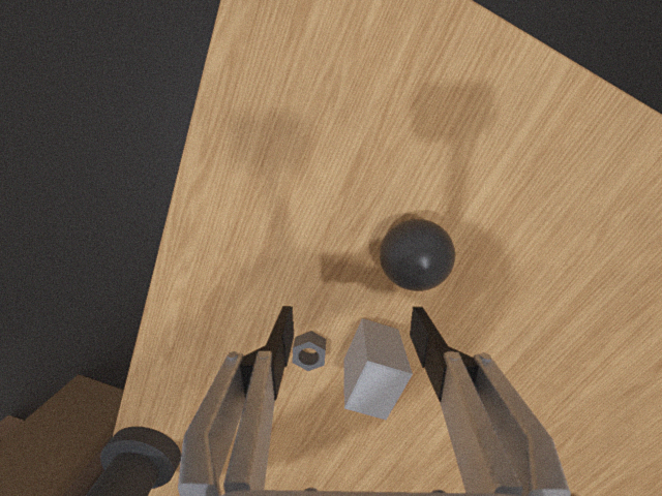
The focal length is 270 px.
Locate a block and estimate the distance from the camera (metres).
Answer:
(374, 370), 0.213 metres

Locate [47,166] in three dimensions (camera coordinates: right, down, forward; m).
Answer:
(-1.013, -0.290, 0.959)

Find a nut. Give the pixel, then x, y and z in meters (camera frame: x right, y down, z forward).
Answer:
[308, 358], at (-0.023, 0.113, 0.277)

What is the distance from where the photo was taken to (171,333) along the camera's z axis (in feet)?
0.923

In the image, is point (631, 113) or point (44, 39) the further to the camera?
point (44, 39)

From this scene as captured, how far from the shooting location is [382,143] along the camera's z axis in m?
0.210

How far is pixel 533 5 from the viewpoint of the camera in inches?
29.70

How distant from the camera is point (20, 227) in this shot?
41.10 inches

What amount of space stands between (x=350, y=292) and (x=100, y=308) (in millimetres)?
1375

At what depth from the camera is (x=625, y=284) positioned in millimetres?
244

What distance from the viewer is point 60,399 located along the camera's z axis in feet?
3.878

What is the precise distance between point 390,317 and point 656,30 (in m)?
1.213

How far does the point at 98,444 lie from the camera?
1.106m

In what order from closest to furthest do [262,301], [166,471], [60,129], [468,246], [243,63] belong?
1. [243,63]
2. [468,246]
3. [262,301]
4. [166,471]
5. [60,129]

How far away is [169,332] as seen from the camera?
11.06 inches

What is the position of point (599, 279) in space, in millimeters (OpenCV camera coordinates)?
(243, 29, 243)

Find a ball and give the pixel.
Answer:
[417,254]

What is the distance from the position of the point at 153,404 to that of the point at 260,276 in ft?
0.732

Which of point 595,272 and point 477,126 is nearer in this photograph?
point 477,126

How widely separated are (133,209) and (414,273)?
3.766 ft
